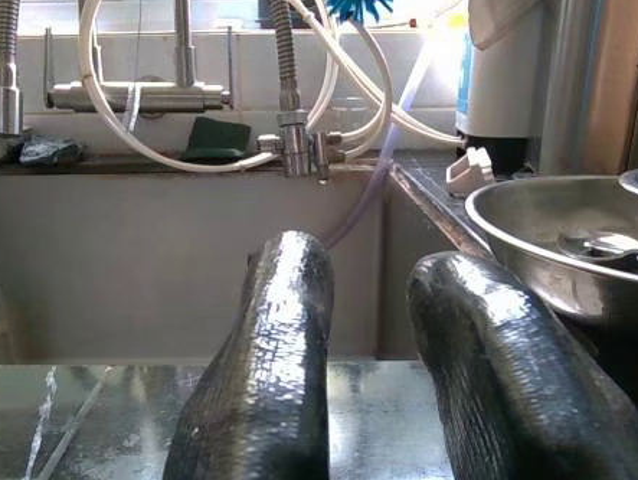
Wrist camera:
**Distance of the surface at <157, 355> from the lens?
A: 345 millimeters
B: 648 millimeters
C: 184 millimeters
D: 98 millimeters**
B: 648 millimeters

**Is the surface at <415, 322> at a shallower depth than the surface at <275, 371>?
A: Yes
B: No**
B: No

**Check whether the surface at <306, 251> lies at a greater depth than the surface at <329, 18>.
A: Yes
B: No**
B: No

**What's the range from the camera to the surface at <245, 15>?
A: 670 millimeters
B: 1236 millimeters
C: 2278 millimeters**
A: 670 millimeters

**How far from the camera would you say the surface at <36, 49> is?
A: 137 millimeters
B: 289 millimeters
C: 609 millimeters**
C: 609 millimeters

